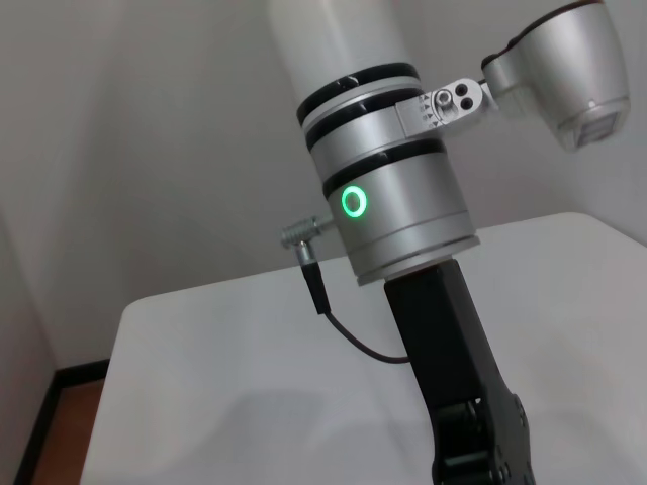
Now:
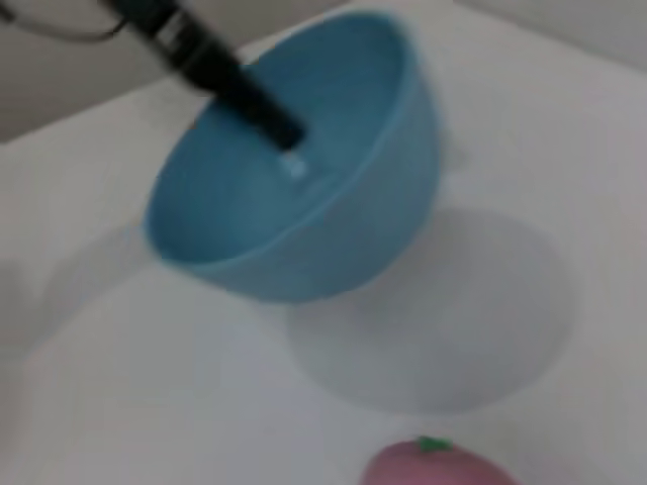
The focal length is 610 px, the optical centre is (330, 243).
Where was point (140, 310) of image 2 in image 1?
[322, 452]
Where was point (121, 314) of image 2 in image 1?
[305, 451]
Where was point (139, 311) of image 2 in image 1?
[320, 452]
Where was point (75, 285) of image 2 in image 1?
[267, 413]
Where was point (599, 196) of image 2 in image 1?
out of view
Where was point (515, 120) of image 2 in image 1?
out of view
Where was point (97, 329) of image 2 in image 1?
[283, 459]
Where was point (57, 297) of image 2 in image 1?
[251, 420]
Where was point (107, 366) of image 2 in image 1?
out of view
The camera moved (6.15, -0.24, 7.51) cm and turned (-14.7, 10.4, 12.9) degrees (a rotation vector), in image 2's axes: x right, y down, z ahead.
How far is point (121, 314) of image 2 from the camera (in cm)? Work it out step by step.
Same point in image 1: (305, 451)
Lens distortion: small
With the camera's turn undone = (305, 451) rotated by (14.7, -10.4, -12.9) degrees = (225, 303)
Shift in x = 225 - 121 = 104 px
Pixels from centre = 225 - 330 = -105 px
Depth = (focal length * move right - pixels from centre * move ahead) / shift = (610 * 6.15 - (-105) * 7.51) / 104 = (3751.5 - (-788.55)) / 104 = 4540.05 / 104 = 43.7 cm
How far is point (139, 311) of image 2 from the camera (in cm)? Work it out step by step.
Same point in image 1: (320, 452)
Lens distortion: small
With the camera's turn undone = (320, 452) rotated by (14.7, -10.4, -12.9) degrees = (240, 300)
Shift in x = 240 - 139 = 101 px
Pixels from centre = 240 - 330 = -90 px
Depth = (focal length * move right - pixels from centre * move ahead) / shift = (610 * 6.15 - (-90) * 7.51) / 101 = (3751.5 - (-675.9)) / 101 = 4427.4 / 101 = 43.8 cm
